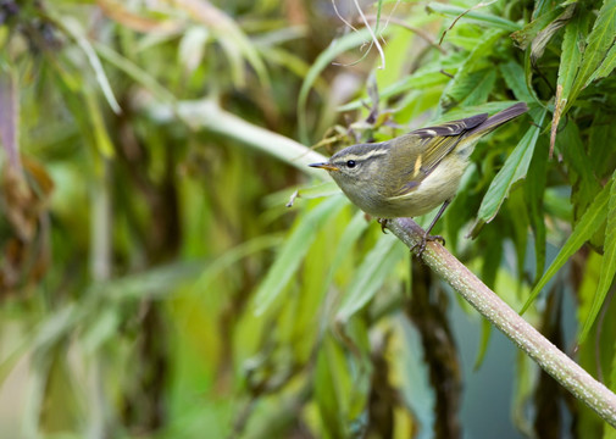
1. The green leaf near [604, 264] and point [433, 295]: which one is nearer to the camera?
A: the green leaf near [604, 264] B: point [433, 295]
A
2. Which object lies further away from the lens, the narrow pointed leaf near [576, 239] or the small bird?
A: the small bird B: the narrow pointed leaf
A
3. Can you tell how far point [401, 166] is from the camera?
A: 416mm B: 833mm C: 589mm
C
4. Distance between the narrow pointed leaf near [576, 239] and the green leaf near [604, 264] please
I need it in mm. Roughly is fine.
27mm
